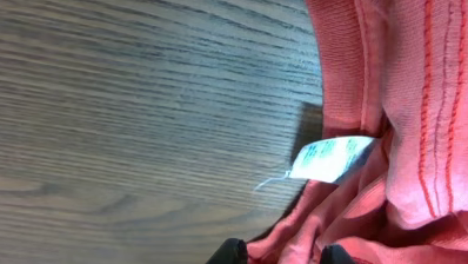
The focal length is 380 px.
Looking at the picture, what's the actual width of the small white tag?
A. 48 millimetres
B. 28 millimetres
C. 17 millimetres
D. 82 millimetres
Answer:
B
